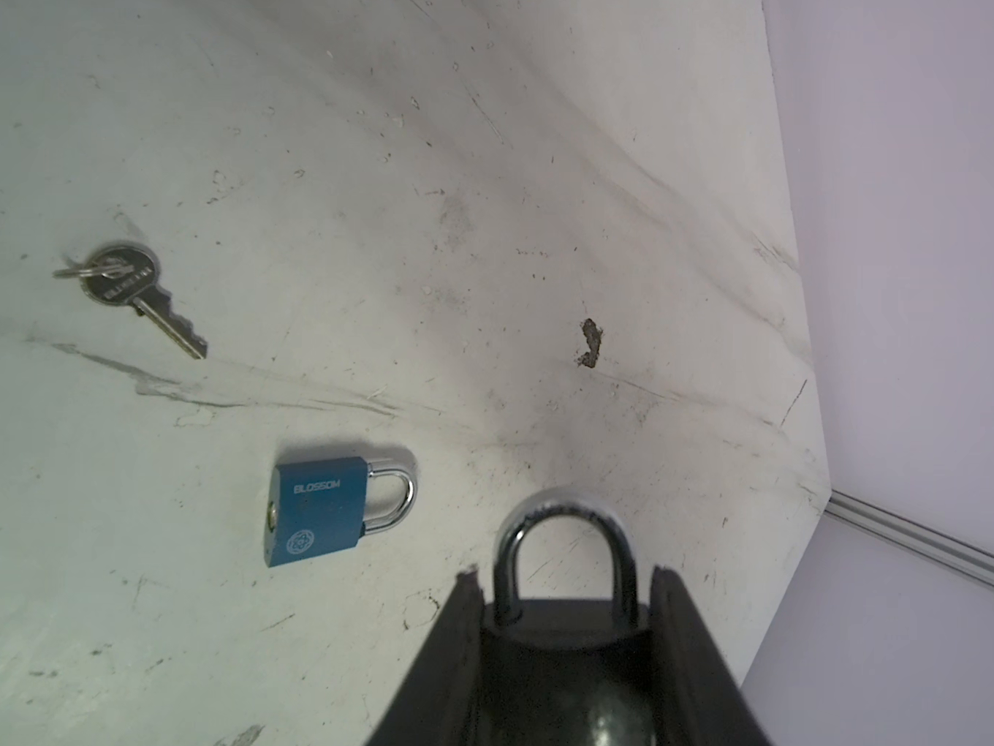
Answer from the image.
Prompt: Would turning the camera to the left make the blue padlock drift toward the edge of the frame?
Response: no

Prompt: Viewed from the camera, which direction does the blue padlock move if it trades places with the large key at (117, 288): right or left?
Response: left

